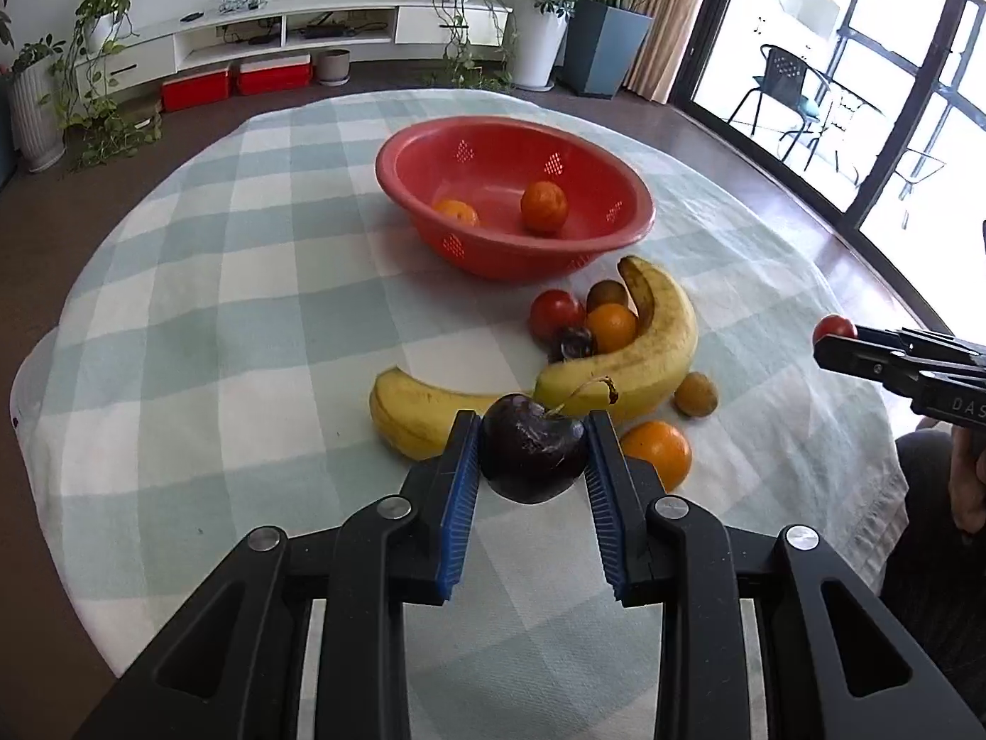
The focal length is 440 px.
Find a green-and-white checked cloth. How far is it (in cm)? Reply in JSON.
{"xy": [226, 313], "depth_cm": 22.1}
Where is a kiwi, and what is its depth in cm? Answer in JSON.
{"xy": [607, 293], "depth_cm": 25.9}
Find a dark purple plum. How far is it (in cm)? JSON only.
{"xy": [532, 459], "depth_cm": 10.4}
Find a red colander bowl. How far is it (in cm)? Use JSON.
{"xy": [616, 235], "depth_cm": 25.1}
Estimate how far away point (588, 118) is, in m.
1.949
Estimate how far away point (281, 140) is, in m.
0.373
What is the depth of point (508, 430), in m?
0.108
